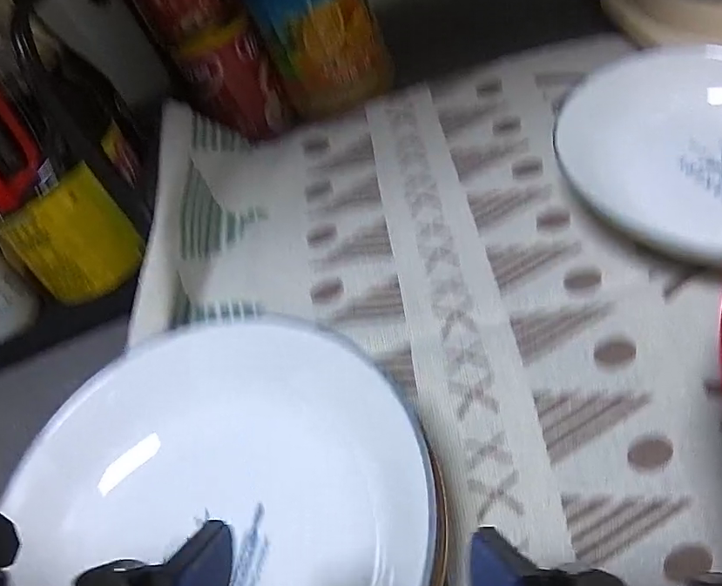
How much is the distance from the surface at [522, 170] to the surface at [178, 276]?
Approx. 0.198m
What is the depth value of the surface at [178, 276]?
Approx. 0.347m
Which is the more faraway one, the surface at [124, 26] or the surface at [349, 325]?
The surface at [124, 26]
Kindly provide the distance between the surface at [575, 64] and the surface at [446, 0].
Approx. 0.121m
